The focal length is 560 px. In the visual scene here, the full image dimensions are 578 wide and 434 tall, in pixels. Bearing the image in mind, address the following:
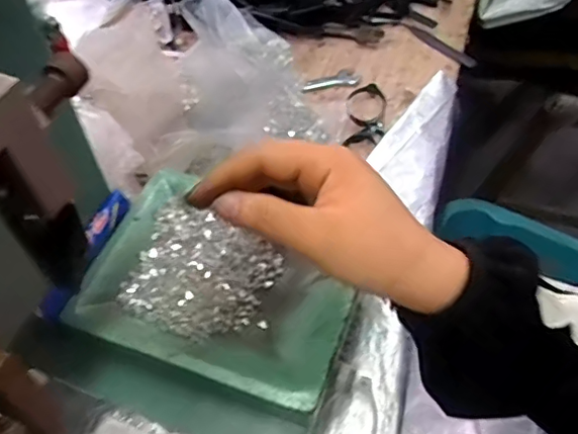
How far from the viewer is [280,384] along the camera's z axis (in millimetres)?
367

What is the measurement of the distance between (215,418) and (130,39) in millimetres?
333

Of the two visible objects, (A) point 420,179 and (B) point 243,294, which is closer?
(B) point 243,294

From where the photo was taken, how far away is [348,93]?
0.70 meters

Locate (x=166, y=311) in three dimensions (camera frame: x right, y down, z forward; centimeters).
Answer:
(-8.9, 6.8, 40.7)

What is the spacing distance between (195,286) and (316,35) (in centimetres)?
49.7

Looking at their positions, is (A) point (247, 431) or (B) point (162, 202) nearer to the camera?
(A) point (247, 431)

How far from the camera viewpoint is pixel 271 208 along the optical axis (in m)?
0.30

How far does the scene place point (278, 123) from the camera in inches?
24.46

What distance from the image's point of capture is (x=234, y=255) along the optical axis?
0.44 m

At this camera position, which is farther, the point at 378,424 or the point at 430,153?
the point at 430,153

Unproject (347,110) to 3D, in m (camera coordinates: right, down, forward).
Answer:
(0.066, -0.121, 0.643)

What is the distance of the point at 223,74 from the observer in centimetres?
65.7

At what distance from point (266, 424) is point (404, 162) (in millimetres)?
306

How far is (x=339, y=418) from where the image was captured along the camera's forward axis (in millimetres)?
427

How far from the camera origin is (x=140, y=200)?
46.9 cm

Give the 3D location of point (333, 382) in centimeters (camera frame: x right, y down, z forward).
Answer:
(3.3, 12.2, 41.4)

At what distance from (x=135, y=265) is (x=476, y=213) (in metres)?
1.04

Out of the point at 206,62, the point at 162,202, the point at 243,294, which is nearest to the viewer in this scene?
the point at 243,294

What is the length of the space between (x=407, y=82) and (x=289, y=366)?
0.47 metres

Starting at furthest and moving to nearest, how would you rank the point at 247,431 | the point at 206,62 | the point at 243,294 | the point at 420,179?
the point at 206,62 → the point at 420,179 → the point at 243,294 → the point at 247,431

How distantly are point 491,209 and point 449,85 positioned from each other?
0.71 m

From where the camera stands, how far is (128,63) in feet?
1.66
